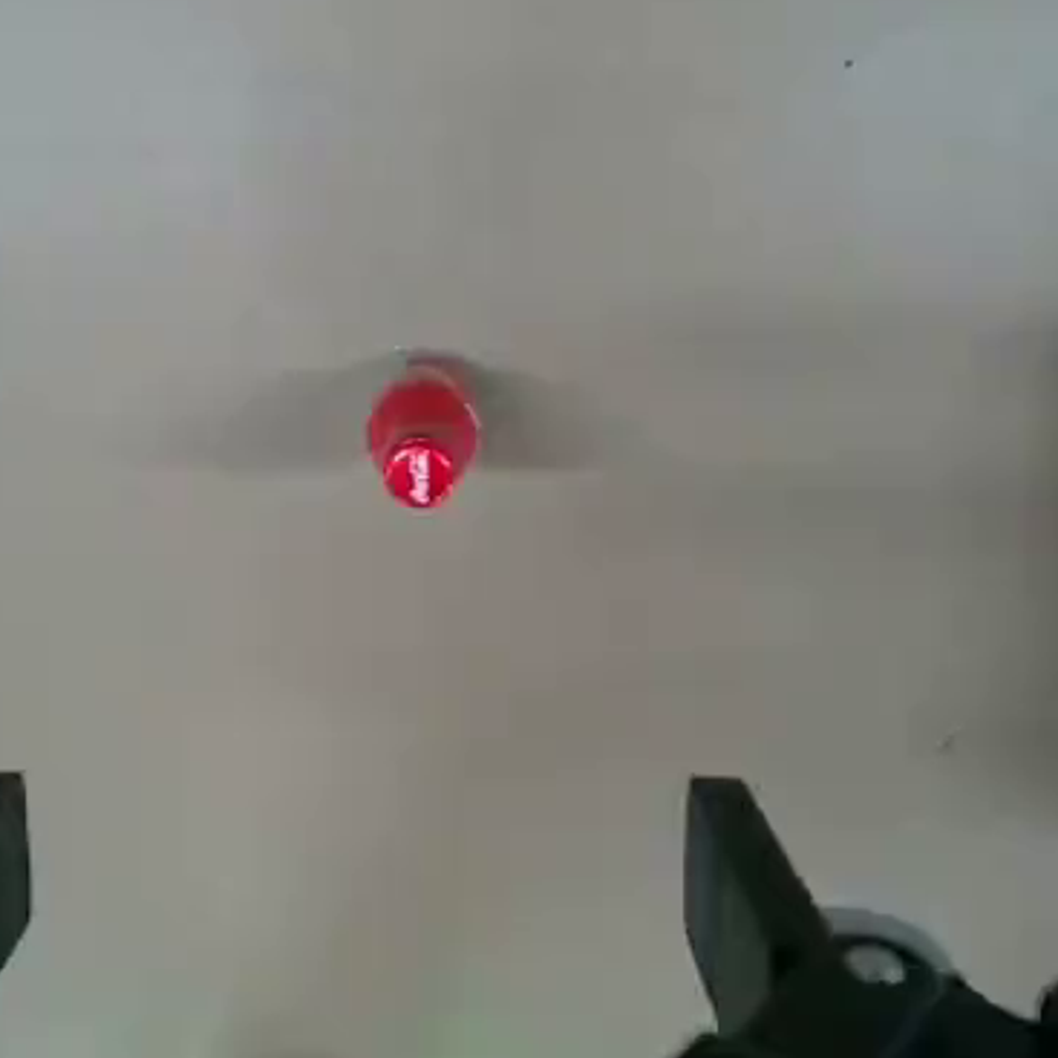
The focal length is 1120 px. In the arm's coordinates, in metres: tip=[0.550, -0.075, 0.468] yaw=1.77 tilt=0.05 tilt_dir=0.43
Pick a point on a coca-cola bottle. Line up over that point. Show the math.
Coca-cola bottle: at (419, 436)
Going straight down, the gripper lands at: (409, 403)
Error right in the image ≈ 0.005 m
Error up in the image ≈ -0.007 m
Image right, in the arm's axes = (cos(yaw), sin(yaw)) = (cos(1.77), sin(1.77)) = (-0.198, 0.980)
Image up, in the arm's axes = (-sin(yaw), cos(yaw)) = (-0.980, -0.198)
Move = error right * image right + error up * image up = 0.005 * (-0.198, 0.980) + (-0.007) * (-0.980, -0.198) = (0.006, 0.006) m
Goal = tip + move = (0.550, -0.075) + (0.006, 0.006) = (0.556, -0.069) m
Length of the move = sqrt(0.006^2 + 0.006^2) = 0.008 m
Already lined up (within 0.02 m)? 0.008 < 0.02, so yes
